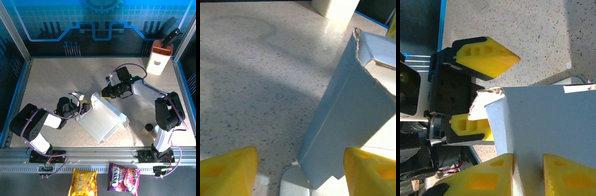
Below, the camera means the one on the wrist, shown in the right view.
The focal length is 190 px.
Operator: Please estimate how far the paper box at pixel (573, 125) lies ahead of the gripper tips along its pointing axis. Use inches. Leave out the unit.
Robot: 1.1
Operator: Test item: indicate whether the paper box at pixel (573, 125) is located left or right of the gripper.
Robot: right
